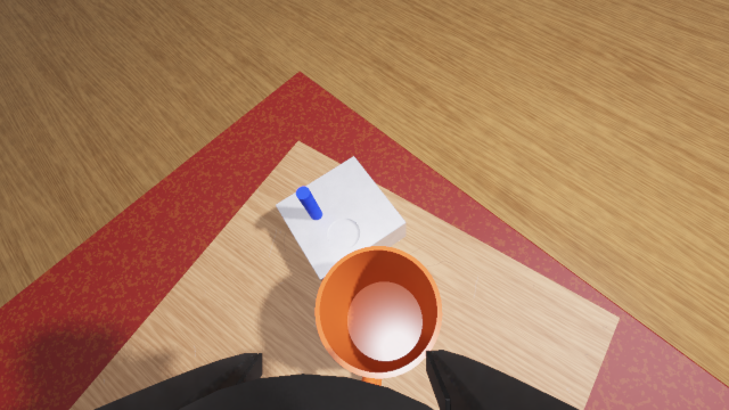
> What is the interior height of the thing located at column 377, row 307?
9 cm
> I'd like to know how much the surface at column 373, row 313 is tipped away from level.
0°
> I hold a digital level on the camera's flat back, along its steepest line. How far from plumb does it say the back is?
65°
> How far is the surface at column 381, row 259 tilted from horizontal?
89°
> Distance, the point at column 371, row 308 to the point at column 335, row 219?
8 cm
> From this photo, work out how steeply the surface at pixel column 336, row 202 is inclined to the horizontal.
0°
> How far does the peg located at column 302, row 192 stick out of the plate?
4 cm
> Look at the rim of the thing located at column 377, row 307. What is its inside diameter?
7 cm
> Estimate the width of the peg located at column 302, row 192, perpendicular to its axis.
1 cm
